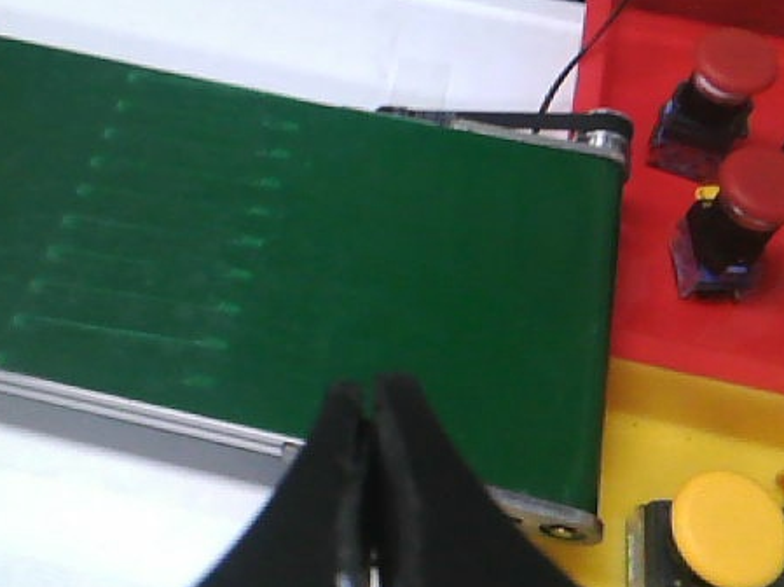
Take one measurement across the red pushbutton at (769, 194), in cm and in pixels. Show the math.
Actual size ≈ 3.5 cm
Endpoints: (753, 147), (780, 226)
Apparent size = √((780 - 753)² + (226 - 147)²) = 83 px
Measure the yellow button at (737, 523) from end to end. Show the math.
Actual size ≈ 3.6 cm
Endpoints: (692, 569), (766, 494)
Apparent size = √((766 - 692)² + (569 - 494)²) = 105 px
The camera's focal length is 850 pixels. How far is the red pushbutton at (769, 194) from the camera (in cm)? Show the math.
Depth = focal length · actual size / apparent size = 850 · 3.5 / 83 = 35.8 cm
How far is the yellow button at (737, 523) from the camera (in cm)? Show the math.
Depth = focal length · actual size / apparent size = 850 · 3.6 / 105 = 29.1 cm
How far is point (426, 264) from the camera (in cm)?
33.8
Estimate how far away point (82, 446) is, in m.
0.369
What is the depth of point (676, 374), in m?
0.355
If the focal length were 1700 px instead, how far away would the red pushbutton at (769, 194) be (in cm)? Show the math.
Depth = focal length · actual size / apparent size = 1700 · 3.5 / 83 = 71.7 cm
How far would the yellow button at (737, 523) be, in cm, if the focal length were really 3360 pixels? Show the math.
Depth = focal length · actual size / apparent size = 3360 · 3.6 / 105 = 115.2 cm
